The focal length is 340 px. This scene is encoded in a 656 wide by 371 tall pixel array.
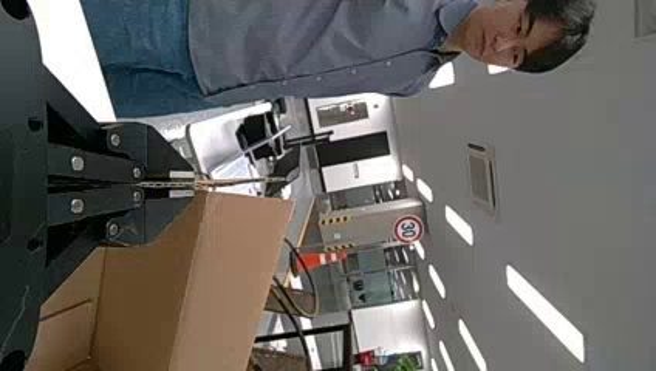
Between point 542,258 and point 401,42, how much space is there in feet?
10.244

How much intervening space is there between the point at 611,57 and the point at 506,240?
2.373 meters

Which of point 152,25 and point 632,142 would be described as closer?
point 152,25

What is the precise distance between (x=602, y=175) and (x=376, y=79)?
6.900ft

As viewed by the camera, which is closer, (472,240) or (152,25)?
(152,25)

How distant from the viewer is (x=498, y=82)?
328.8cm

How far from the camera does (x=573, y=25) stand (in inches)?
25.08

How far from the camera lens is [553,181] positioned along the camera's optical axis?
2.700 meters

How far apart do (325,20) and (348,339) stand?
1826mm

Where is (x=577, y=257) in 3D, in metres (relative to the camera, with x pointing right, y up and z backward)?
(1.924, -0.566, -2.558)

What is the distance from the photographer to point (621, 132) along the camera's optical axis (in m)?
1.936

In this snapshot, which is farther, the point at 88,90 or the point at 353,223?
the point at 353,223

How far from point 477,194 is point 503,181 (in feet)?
2.717

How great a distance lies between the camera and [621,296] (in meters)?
2.189

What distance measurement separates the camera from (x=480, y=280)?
16.160 ft

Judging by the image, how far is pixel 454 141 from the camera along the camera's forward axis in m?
4.949

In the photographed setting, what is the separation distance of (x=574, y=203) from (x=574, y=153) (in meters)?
0.384

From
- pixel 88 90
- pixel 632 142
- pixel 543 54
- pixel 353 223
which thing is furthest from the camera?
pixel 353 223

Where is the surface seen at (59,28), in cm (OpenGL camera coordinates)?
(-35.6, 20.7, -43.9)

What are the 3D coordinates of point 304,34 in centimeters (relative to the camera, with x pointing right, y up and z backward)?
(-5.4, 33.2, -73.9)

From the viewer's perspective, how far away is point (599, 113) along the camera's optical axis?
2065mm

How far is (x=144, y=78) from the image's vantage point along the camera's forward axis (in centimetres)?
87.2

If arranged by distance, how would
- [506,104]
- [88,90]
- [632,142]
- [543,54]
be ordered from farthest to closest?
[506,104], [632,142], [543,54], [88,90]
